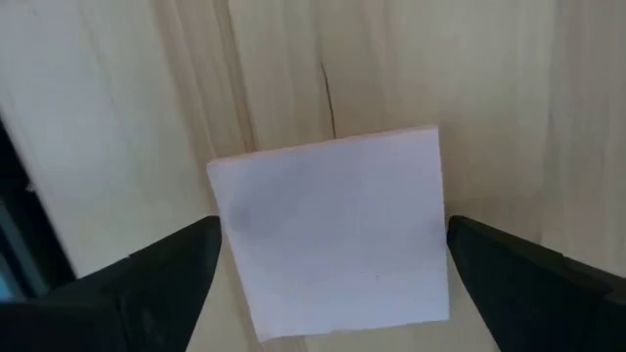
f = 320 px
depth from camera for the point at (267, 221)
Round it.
11 centimeters.

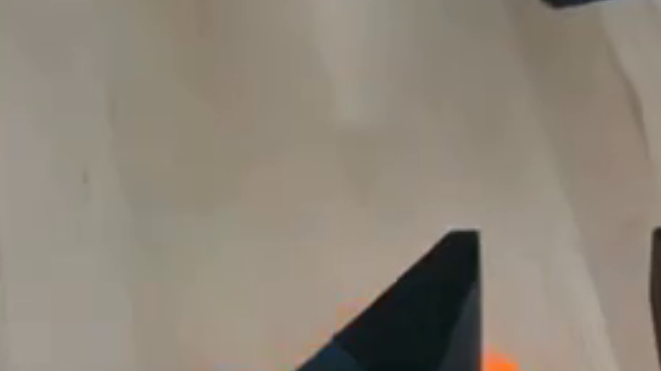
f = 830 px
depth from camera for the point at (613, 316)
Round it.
36 centimeters.

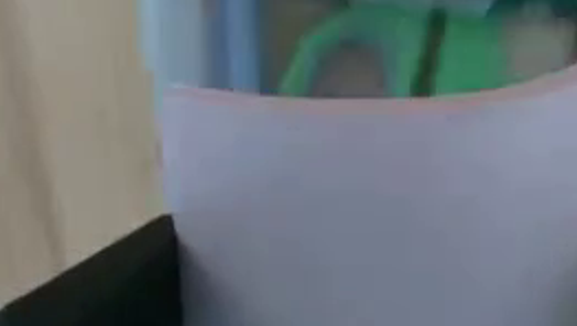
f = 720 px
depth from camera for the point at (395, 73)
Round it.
17 centimeters.

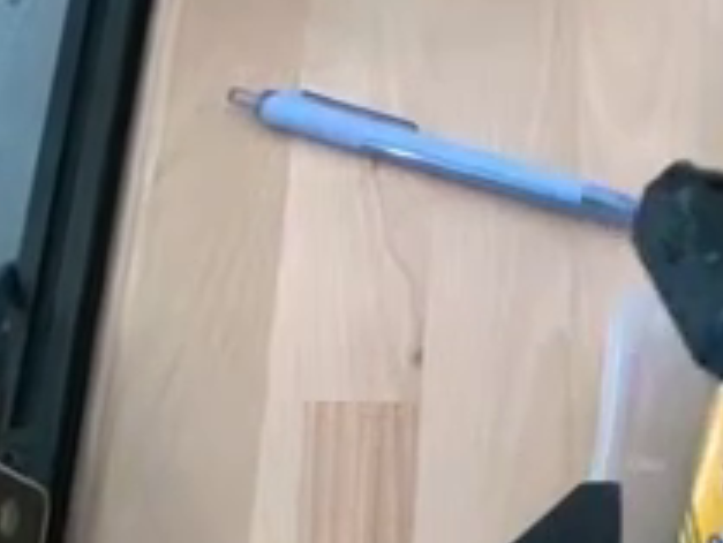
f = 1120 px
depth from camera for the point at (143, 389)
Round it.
36 centimeters.

